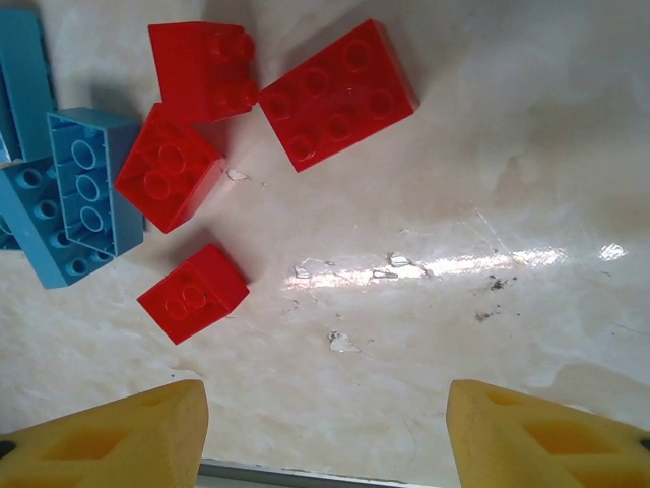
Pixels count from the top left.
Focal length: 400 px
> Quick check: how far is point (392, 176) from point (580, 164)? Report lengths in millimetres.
65 millimeters
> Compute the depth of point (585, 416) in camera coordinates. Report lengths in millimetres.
71 millimeters
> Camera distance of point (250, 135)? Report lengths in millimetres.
171 millimeters
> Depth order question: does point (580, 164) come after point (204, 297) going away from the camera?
no
